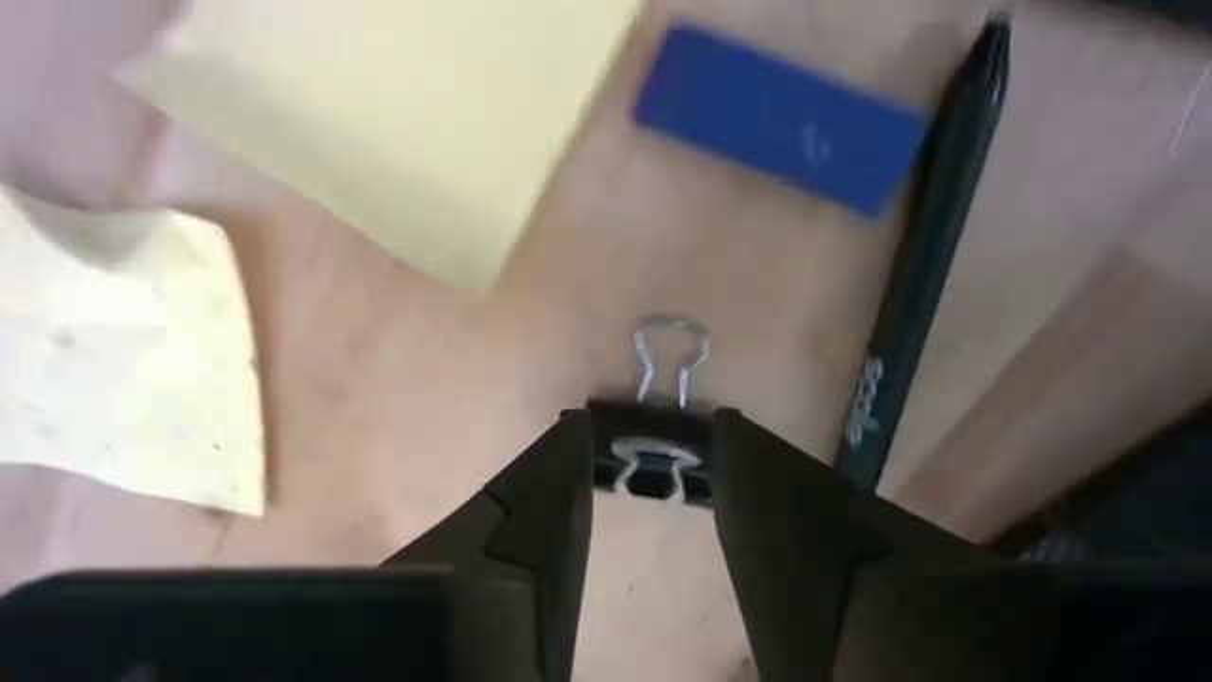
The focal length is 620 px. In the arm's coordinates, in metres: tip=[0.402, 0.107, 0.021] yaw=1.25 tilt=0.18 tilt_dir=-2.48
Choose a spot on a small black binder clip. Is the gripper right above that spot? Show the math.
Small black binder clip: at (656, 461)
Where the gripper would land: (669, 390)
Offset right in the picture ≈ -0.003 m
Offset up in the picture ≈ -0.015 m
Picture right, in the arm's axes = (cos(yaw), sin(yaw)) = (cos(1.25), sin(1.25)) = (0.315, 0.949)
Picture up, in the arm's axes = (-sin(yaw), cos(yaw)) = (-0.949, 0.315)
Move = offset right × picture right + offset up × picture up = -0.003 × (0.315, 0.949) + (-0.015) × (-0.949, 0.315) = (0.013, -0.008) m
Goal = tip + move = (0.402, 0.107) + (0.013, -0.008) = (0.415, 0.099) m
Length of the move = √(0.013² + (-0.008)²) = 0.015 m
Lined up (within 0.02 m)? 0.015 < 0.02, so yes
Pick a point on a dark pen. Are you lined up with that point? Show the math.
Dark pen: at (921, 311)
Where the gripper would land: (669, 390)
Offset right in the picture ≈ 0.048 m
Offset up in the picture ≈ 0.020 m
Picture right, in the arm's axes = (cos(yaw), sin(yaw)) = (cos(1.25), sin(1.25)) = (0.315, 0.949)
Picture up, in the arm's axes = (-sin(yaw), cos(yaw)) = (-0.949, 0.315)
Move = offset right × picture right + offset up × picture up = 0.048 × (0.315, 0.949) + 0.020 × (-0.949, 0.315) = (-0.004, 0.052) m
Goal = tip + move = (0.402, 0.107) + (-0.004, 0.052) = (0.398, 0.159) m
Length of the move = √((-0.004)² + 0.052²) = 0.052 m
Lined up (within 0.02 m)? 0.052 ≥ 0.02, so no
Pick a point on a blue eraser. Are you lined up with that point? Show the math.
Blue eraser: at (781, 116)
Where the gripper would land: (669, 390)
Offset right in the picture ≈ 0.018 m
Offset up in the picture ≈ 0.056 m
Picture right, in the arm's axes = (cos(yaw), sin(yaw)) = (cos(1.25), sin(1.25)) = (0.315, 0.949)
Picture up, in the arm's axes = (-sin(yaw), cos(yaw)) = (-0.949, 0.315)
Move = offset right × picture right + offset up × picture up = 0.018 × (0.315, 0.949) + 0.056 × (-0.949, 0.315) = (-0.047, 0.035) m
Goal = tip + move = (0.402, 0.107) + (-0.047, 0.035) = (0.355, 0.142) m
Length of the move = √((-0.047)² + 0.035²) = 0.059 m
Lined up (within 0.02 m)? 0.059 ≥ 0.02, so no
